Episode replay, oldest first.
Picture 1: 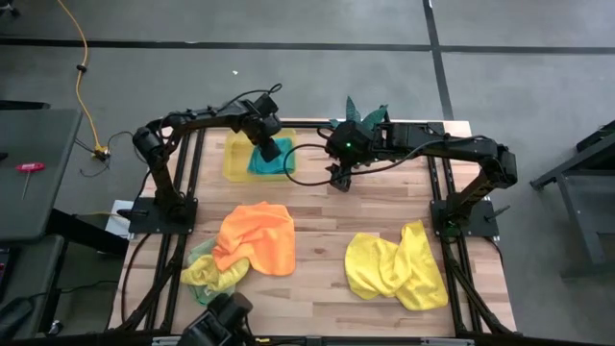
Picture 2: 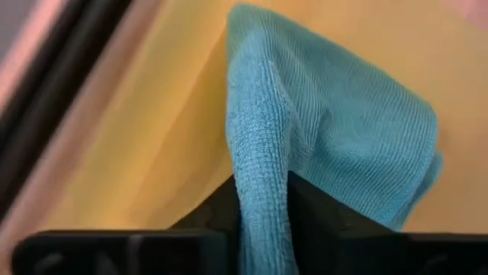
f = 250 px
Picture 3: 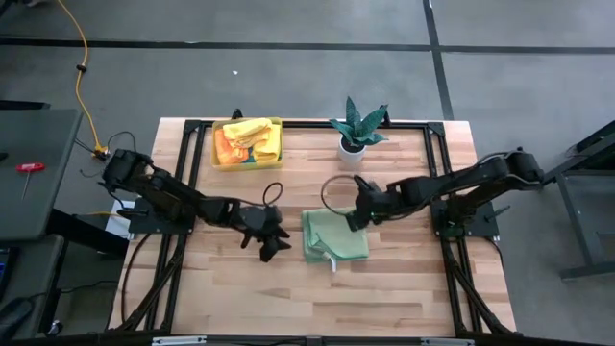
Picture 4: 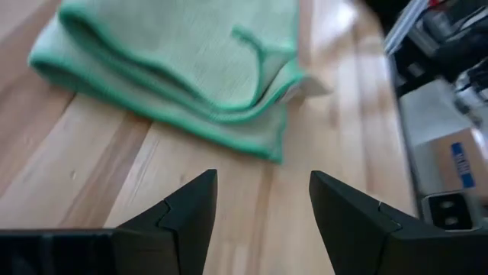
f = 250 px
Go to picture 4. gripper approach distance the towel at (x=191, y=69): 3.9 in.
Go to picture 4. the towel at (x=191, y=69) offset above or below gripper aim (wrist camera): Up 1.6 in.
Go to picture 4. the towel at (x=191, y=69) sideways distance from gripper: Left 2.1 in.
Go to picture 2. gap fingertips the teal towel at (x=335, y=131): 2.0 in.
